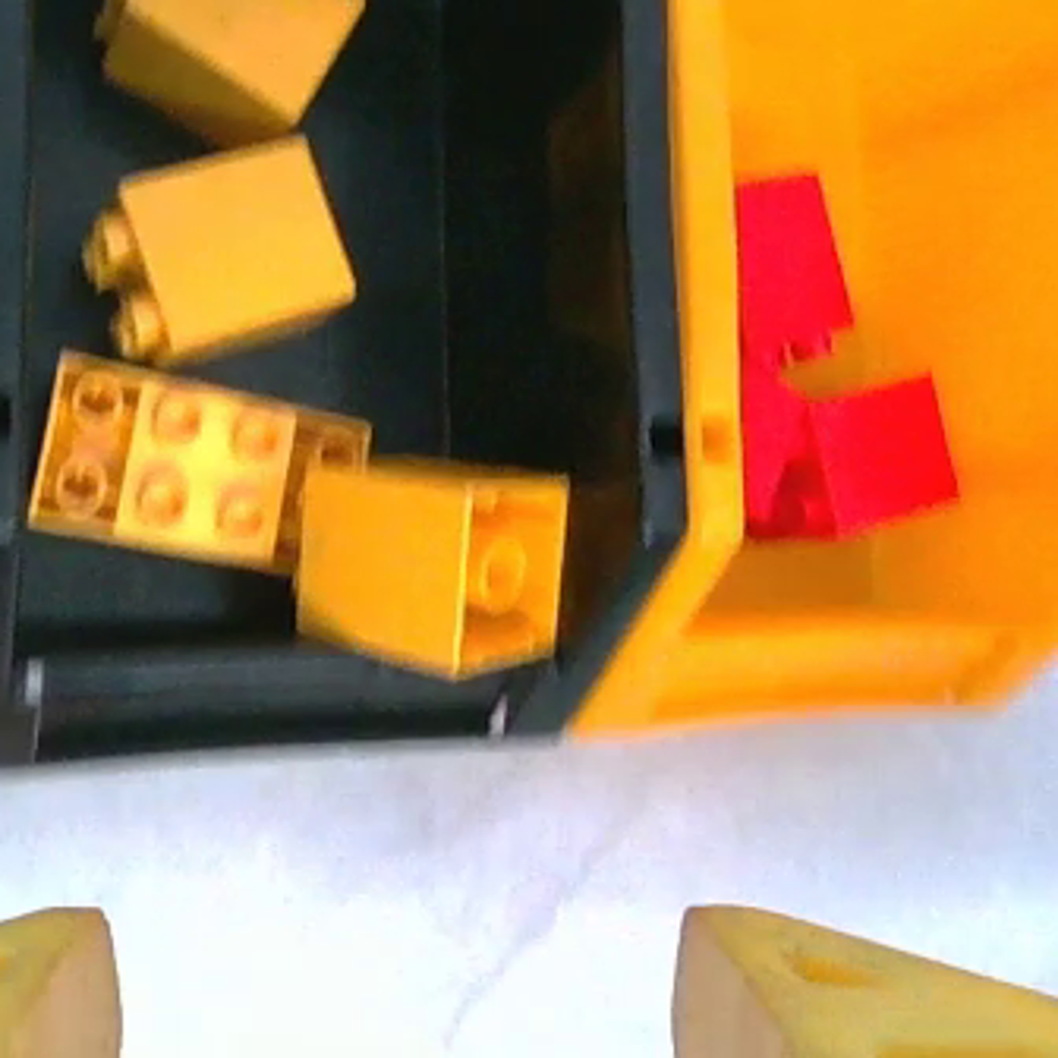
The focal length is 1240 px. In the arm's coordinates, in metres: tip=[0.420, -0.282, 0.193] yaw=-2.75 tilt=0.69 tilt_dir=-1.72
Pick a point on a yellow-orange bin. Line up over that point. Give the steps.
Yellow-orange bin: pixel (971, 64)
Where the gripper would land: (63, 780)
Offset right in the image ≈ 0.202 m
Offset up in the image ≈ 0.163 m
Image right, in the arm's axes = (cos(yaw), sin(yaw)) = (cos(-2.75), sin(-2.75)) = (-0.924, -0.382)
Image up, in the arm's axes = (-sin(yaw), cos(yaw)) = (0.382, -0.924)
Move = offset right * image right + offset up * image up = 0.202 * (-0.924, -0.382) + 0.163 * (0.382, -0.924) = (-0.124, -0.228) m
Goal = tip + move = (0.420, -0.282) + (-0.124, -0.228) = (0.296, -0.510) m
Length of the move = sqrt((-0.124)^2 + (-0.228)^2) = 0.260 m
Lined up before moving (within 0.02 m)? 0.260 >= 0.02, so no
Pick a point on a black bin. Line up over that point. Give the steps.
Black bin: pixel (609, 127)
Where the gripper would land: (63, 780)
Offset right in the image ≈ 0.082 m
Offset up in the image ≈ 0.118 m
Image right, in the arm's axes = (cos(yaw), sin(yaw)) = (cos(-2.75), sin(-2.75)) = (-0.924, -0.382)
Image up, in the arm's axes = (-sin(yaw), cos(yaw)) = (0.382, -0.924)
Move = offset right * image right + offset up * image up = 0.082 * (-0.924, -0.382) + 0.118 * (0.382, -0.924) = (-0.031, -0.140) m
Goal = tip + move = (0.420, -0.282) + (-0.031, -0.140) = (0.389, -0.422) m
Length of the move = sqrt((-0.031)^2 + (-0.140)^2) = 0.143 m
Lined up before moving (within 0.02 m)? 0.143 >= 0.02, so no
